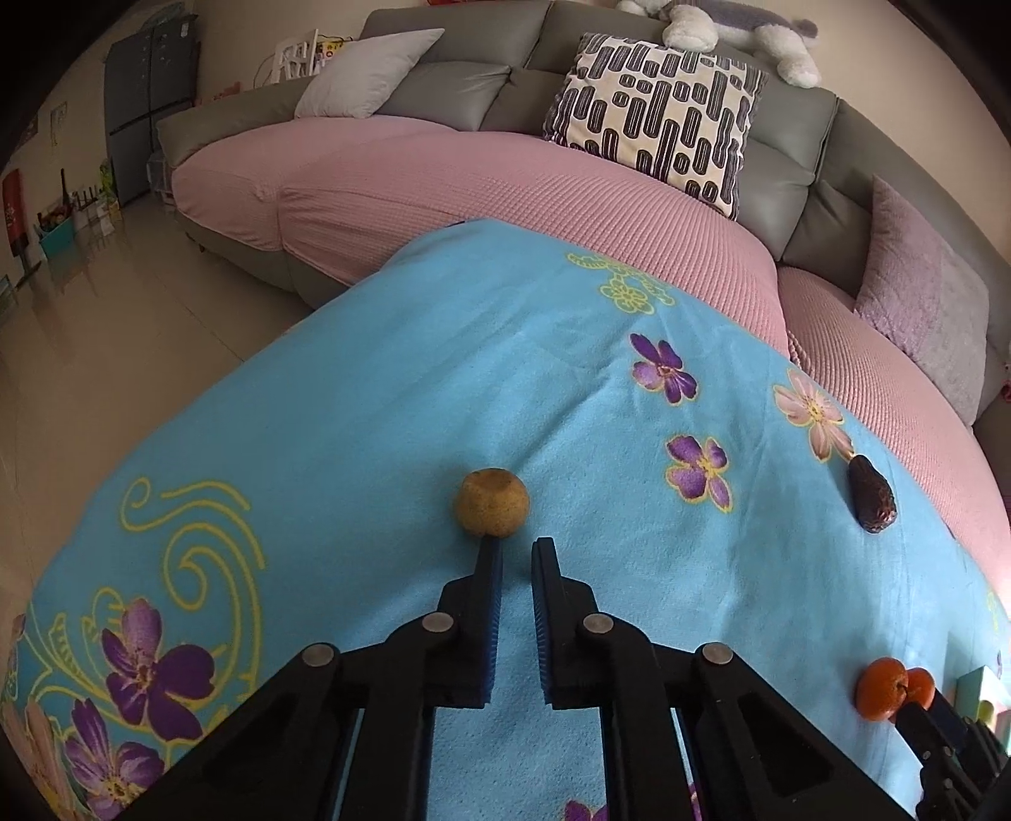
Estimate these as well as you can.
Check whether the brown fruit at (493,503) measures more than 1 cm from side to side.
Yep.
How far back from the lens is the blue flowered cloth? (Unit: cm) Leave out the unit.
11.3
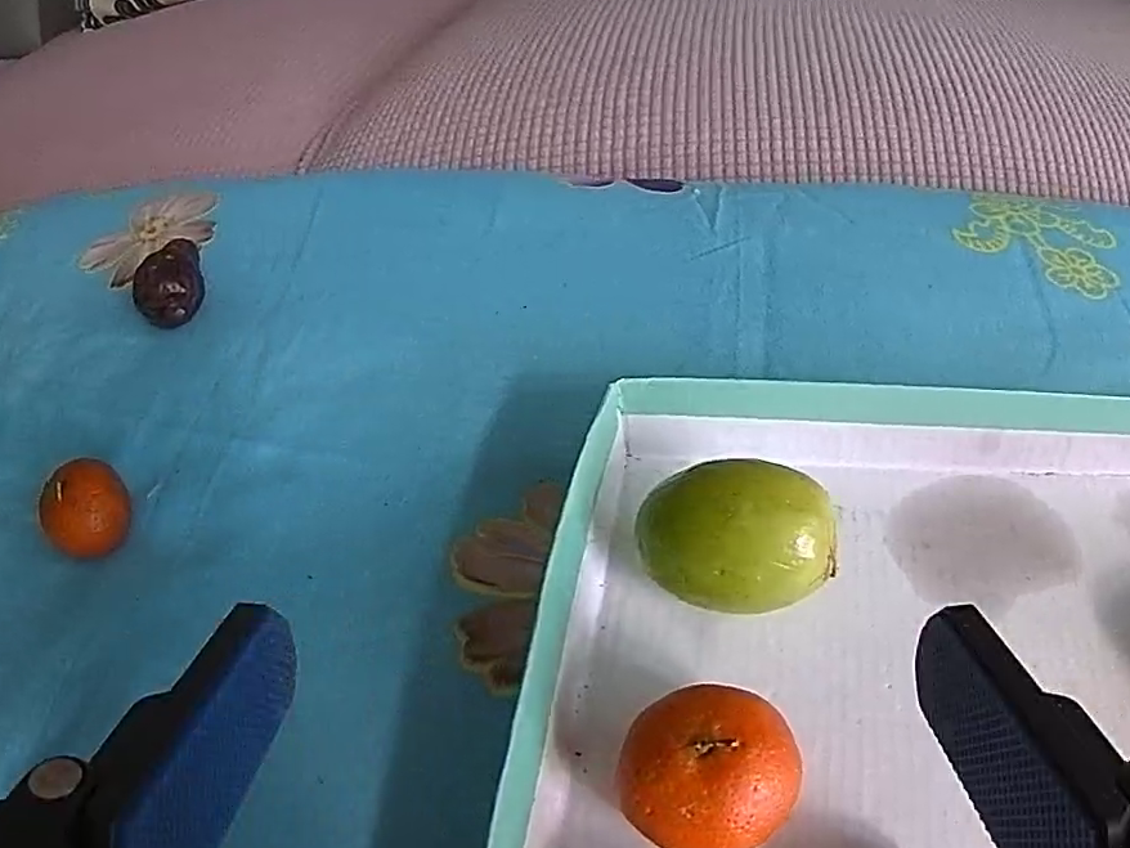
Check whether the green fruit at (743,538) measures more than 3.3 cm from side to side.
Yep.
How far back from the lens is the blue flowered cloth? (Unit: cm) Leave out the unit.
26.2
